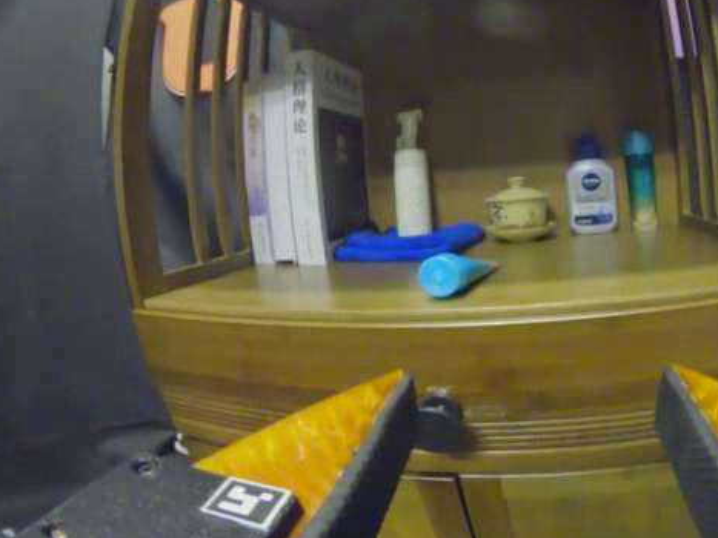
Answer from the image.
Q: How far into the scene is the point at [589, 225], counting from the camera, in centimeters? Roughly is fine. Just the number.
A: 56
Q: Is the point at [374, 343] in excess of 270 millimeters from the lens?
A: Yes.
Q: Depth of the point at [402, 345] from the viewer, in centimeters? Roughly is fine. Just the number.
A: 34
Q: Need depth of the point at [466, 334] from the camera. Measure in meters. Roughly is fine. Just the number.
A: 0.32
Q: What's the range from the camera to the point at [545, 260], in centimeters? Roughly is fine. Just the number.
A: 45
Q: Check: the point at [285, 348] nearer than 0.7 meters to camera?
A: Yes.
